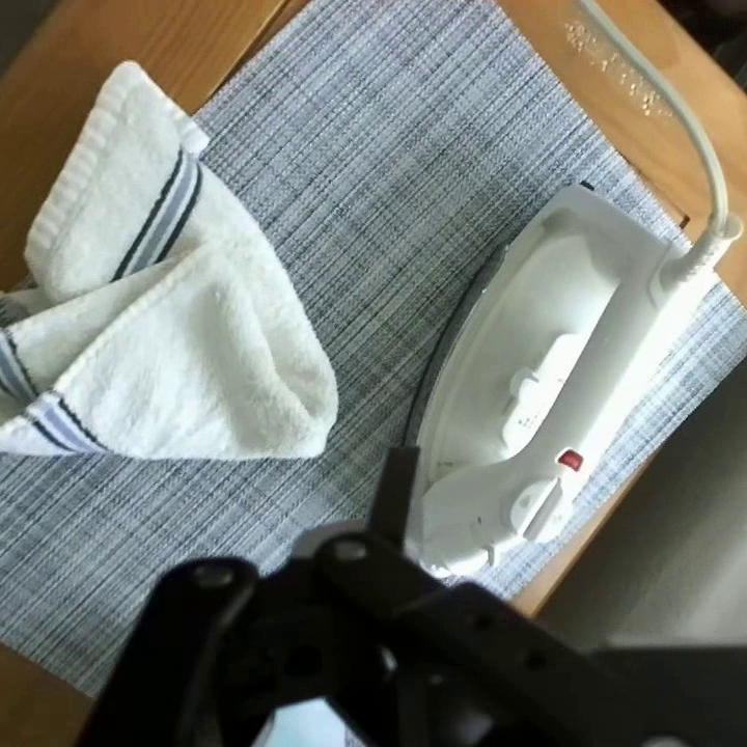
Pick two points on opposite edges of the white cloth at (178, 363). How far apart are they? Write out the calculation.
True span ≈ 15.4 cm
Endpoints: (29, 239), (291, 457)
Apparent span = √((291 − 29)² + (457 − 239)²) = 341 px
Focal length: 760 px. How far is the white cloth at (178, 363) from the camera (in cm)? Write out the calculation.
Depth = focal length × true span / apparent span = 760 × 15.4 / 341 = 34.3 cm
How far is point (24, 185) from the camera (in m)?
0.385
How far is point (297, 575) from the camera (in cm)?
11.6
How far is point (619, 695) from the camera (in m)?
0.076
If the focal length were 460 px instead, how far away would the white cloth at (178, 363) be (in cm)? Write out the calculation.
Depth = focal length × true span / apparent span = 460 × 15.4 / 341 = 20.8 cm
